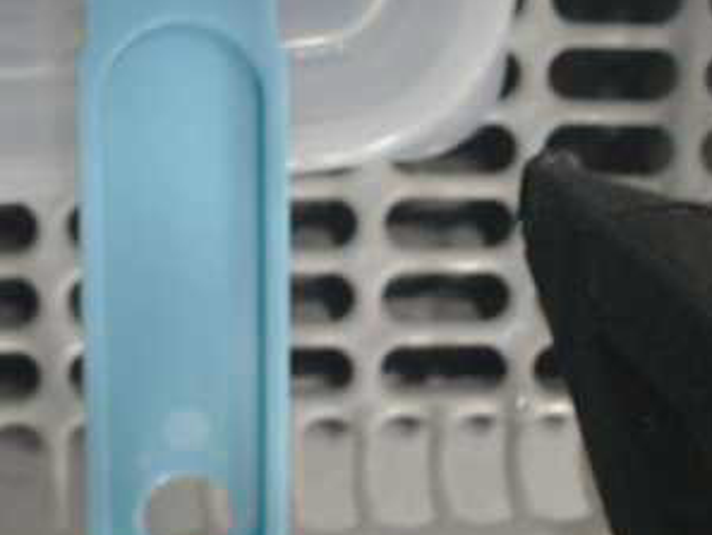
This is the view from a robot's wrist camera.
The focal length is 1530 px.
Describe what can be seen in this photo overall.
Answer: A light blue plastic strip, like a handle with a hole near one end, lies over a pale grey slotted surface. A translucent, rounded plastic item sits behind it near the top. A black gripper finger reaches in from the right.
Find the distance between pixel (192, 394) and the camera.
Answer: 19.5cm.
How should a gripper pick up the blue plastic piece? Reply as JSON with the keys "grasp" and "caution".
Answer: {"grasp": "close the fingers across its two long sides", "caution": "avoid catching the fingertips in the slots or knocking the clear plastic item"}
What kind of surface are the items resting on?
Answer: They are resting on pale grey plastic with rows of rounded slots, like a basket.
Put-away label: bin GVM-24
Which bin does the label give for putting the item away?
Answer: Bin GVM-24
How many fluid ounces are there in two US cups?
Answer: 16 fluid ounces
